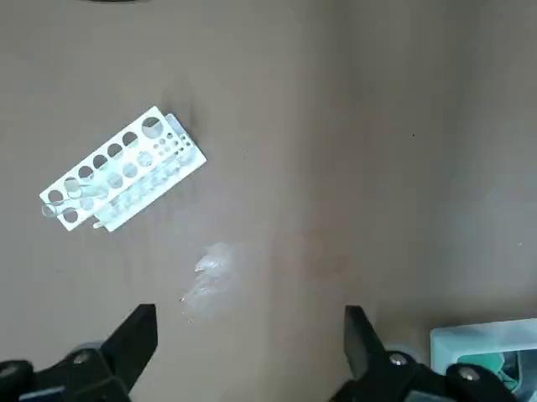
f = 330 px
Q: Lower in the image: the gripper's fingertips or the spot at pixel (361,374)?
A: The spot at pixel (361,374) is lower in the image.
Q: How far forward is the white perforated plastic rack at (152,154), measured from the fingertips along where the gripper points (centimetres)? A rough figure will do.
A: About 33 centimetres.
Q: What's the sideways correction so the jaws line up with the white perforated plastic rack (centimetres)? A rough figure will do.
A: 17 centimetres left or so.
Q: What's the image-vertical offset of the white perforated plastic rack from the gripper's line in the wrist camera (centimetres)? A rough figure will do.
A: Go 8 centimetres up.
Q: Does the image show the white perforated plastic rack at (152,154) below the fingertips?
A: No.
